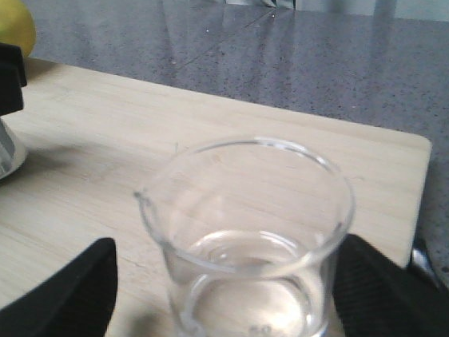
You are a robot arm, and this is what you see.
Viewed in portrait after a clockwise quarter-turn, does the wooden board @ (x=97, y=131) lie toward the top or bottom?
A) top
B) bottom
A)
Scanning the gripper right-to-left across the camera view, does it line up with the lemon @ (x=1, y=17) before or after crossing where it is now?
A) before
B) after
B)
